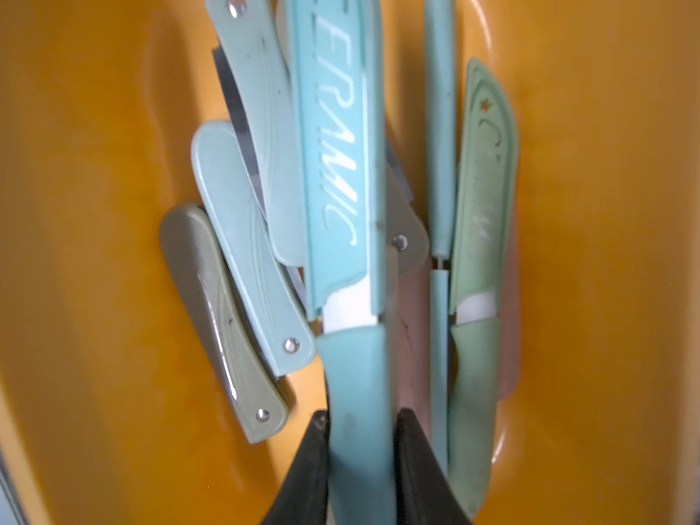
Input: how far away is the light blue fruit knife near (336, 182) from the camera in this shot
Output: About 67 mm from the camera.
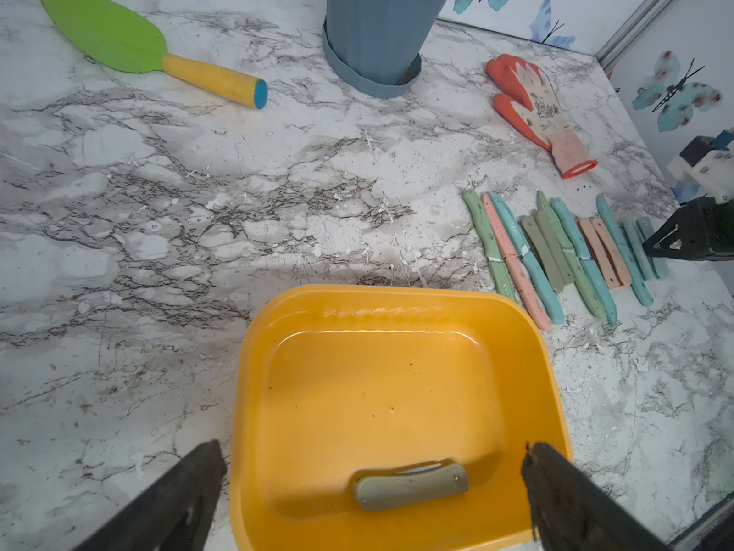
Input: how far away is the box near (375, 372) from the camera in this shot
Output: About 272 mm from the camera.
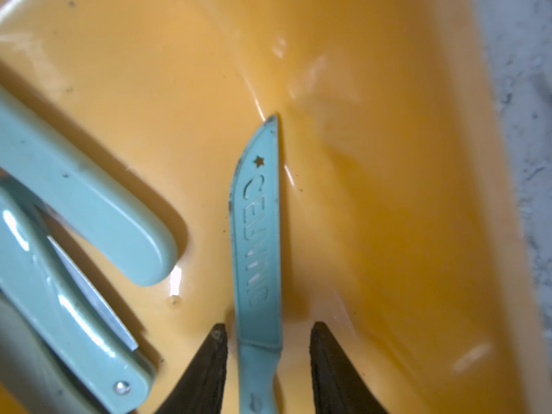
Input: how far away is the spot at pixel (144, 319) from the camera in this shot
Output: About 94 mm from the camera.
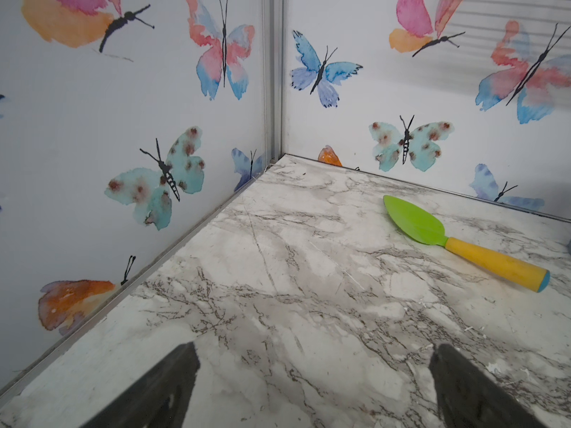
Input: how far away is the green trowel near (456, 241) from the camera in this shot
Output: About 291 mm from the camera.
